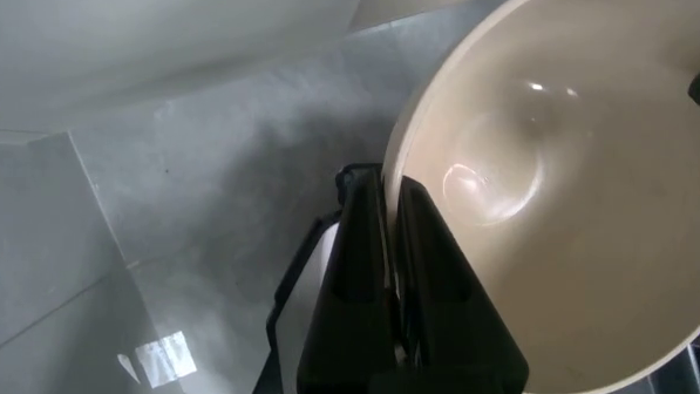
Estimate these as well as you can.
* **camera range to the spot at pixel (382,86):** 654 mm
* **farther one between the spot at pixel (55,167) and the spot at pixel (555,250):** the spot at pixel (55,167)
* **more distant of the spot at pixel (362,75) / the spot at pixel (551,270):** the spot at pixel (362,75)
* **the spot at pixel (194,325) depth estimate:** 657 mm
* **the spot at pixel (555,250) / the spot at pixel (55,167) distance:** 620 mm
* **the spot at pixel (154,209) range from camera:** 613 mm
